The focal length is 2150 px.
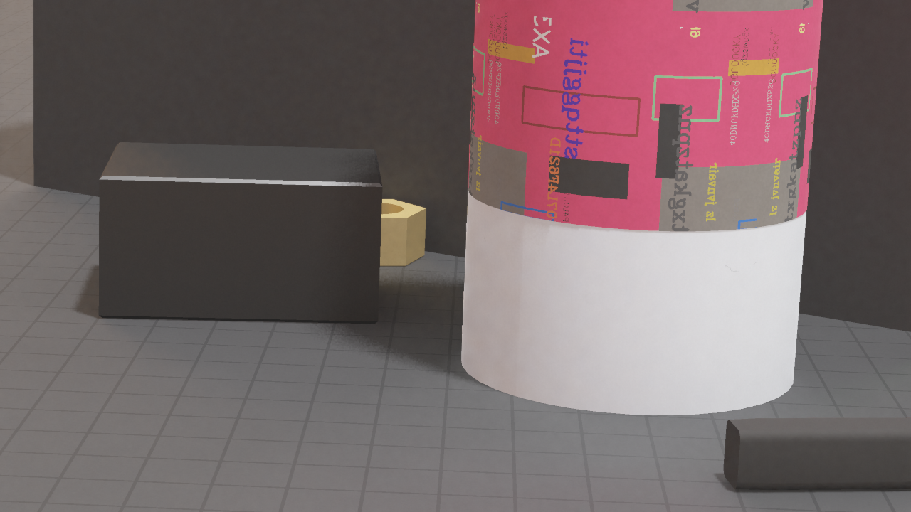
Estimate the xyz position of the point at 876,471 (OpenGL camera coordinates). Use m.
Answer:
(0.080, -0.041, -0.411)

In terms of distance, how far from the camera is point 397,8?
0.595 meters

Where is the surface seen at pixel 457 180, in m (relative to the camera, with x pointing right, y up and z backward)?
(0.001, 0.021, -0.595)

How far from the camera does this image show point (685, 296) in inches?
17.76

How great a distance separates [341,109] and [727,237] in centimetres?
18.6

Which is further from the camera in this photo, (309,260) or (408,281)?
(408,281)

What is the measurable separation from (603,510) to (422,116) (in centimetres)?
22.3

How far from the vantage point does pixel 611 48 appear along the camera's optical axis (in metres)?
0.440

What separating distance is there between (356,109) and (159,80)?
0.070 m

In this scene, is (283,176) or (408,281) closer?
(283,176)

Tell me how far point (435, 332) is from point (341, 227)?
0.034 meters

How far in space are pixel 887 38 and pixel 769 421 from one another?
0.489 feet

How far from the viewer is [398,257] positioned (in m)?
0.583

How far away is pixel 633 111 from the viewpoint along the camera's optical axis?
0.442 metres

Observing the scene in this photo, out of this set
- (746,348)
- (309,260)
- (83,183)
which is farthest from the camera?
(83,183)

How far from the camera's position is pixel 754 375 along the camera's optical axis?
1.522 feet

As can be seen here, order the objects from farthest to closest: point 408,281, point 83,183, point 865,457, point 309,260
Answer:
1. point 83,183
2. point 408,281
3. point 309,260
4. point 865,457

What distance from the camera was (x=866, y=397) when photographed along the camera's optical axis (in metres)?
0.476

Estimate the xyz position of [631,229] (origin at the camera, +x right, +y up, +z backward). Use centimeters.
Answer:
(3.7, 0.6, -44.7)

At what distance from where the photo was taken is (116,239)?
512 millimetres

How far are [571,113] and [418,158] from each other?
0.158 m

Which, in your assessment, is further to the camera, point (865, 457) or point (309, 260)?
point (309, 260)

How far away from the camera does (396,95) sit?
0.600 m
